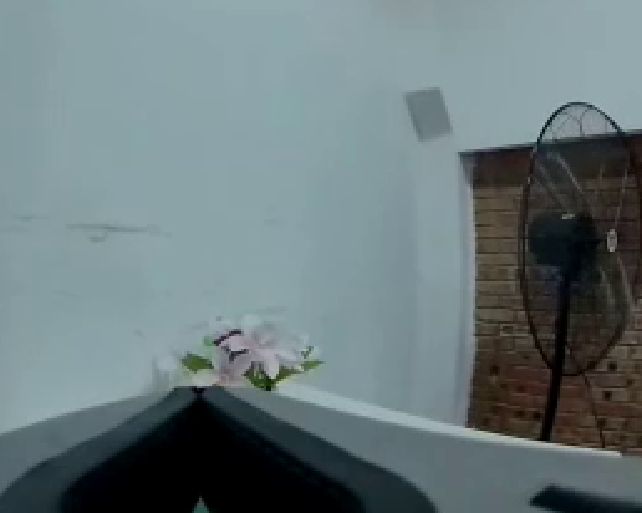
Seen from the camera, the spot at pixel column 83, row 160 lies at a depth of 39.7 cm.
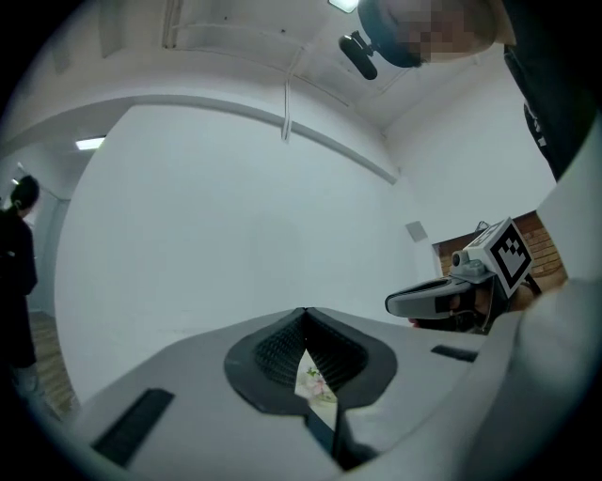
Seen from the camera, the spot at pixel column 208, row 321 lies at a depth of 37.6 cm.
